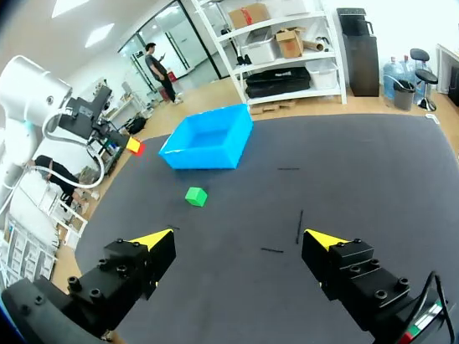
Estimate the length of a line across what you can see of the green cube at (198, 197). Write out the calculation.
True size ≈ 4.7 cm
Edges: (186, 191), (206, 201)
Apparent size = √((206 - 186)² + (201 - 191)²) = 22 px
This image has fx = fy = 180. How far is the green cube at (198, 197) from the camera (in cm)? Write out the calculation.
Distance = focal length · true size / apparent size = 180 · 4.7 / 22 = 38.5 cm
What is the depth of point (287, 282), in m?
0.211
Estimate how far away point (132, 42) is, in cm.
309.6
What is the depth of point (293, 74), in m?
1.662
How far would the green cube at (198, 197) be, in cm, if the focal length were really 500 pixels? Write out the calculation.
Distance = focal length · true size / apparent size = 500 · 4.7 / 22 = 106.8 cm
